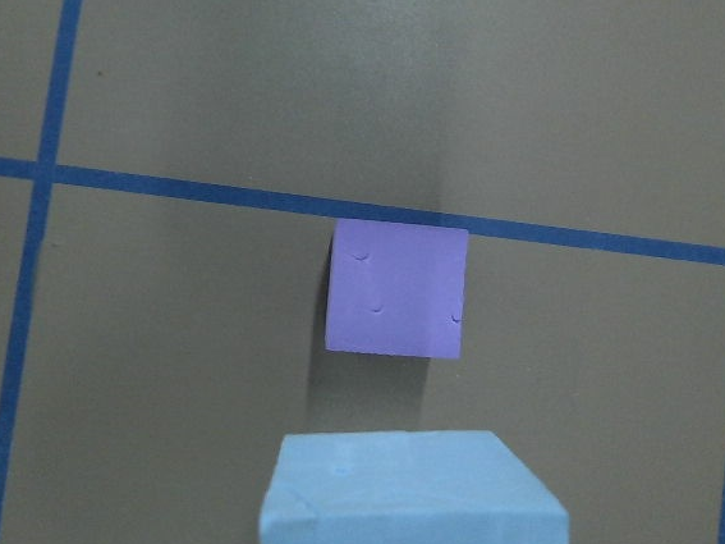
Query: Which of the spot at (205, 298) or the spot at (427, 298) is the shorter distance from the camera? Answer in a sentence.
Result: The spot at (205, 298) and the spot at (427, 298) differ in depth, and the closer of them is the spot at (427, 298).
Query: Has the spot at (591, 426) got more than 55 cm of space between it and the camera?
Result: No
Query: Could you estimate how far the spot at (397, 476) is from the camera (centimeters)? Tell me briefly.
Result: The camera depth at the spot at (397, 476) is 13.5 cm.
